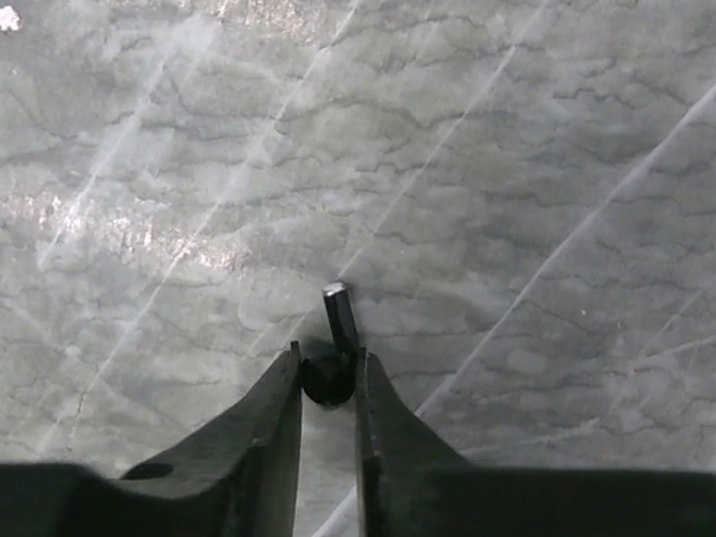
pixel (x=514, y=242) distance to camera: 0.141 metres
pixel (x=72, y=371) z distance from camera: 0.159 metres
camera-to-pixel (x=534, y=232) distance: 0.140 metres
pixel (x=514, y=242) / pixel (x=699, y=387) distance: 0.063 metres
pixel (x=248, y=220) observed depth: 0.144 metres
